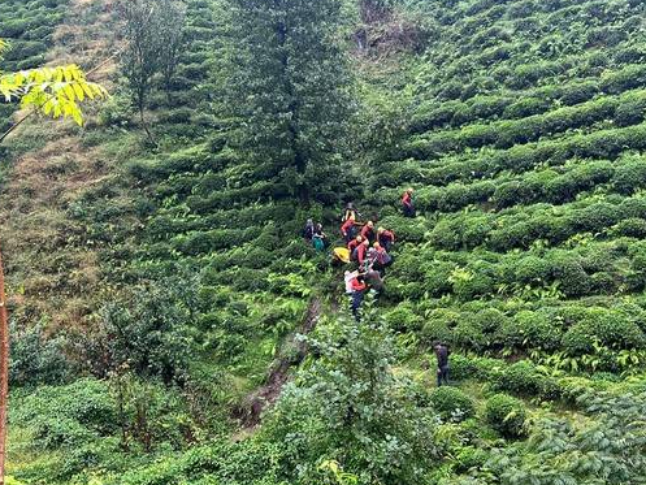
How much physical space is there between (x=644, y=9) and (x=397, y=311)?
50.9 feet

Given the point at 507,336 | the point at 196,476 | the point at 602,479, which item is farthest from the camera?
the point at 507,336

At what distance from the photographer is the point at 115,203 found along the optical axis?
20.0 metres

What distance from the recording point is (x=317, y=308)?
1495cm

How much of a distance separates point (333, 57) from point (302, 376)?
11234 millimetres

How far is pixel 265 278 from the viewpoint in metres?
16.4

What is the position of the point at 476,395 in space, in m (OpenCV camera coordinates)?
(2.83, 2.82, 10.44)

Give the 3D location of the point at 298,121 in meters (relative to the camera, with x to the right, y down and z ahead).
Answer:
(-0.71, -3.56, 17.00)

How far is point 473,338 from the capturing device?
38.0 ft

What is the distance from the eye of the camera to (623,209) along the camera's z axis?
13.1 m

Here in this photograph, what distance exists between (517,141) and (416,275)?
20.9 ft

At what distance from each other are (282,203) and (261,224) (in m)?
1.01

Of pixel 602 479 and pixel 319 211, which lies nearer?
pixel 602 479

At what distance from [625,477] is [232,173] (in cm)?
1701

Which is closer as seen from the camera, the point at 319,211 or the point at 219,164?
the point at 319,211

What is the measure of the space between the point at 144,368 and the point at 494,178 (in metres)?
10.8

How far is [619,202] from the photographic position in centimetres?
1356

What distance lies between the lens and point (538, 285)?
40.8 ft

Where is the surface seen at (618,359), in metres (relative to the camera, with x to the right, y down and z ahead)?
(5.26, 2.08, 9.95)

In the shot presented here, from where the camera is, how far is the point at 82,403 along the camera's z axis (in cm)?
1156

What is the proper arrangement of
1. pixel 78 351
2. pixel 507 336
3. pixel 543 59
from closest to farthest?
pixel 507 336 < pixel 78 351 < pixel 543 59

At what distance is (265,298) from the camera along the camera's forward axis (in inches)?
620
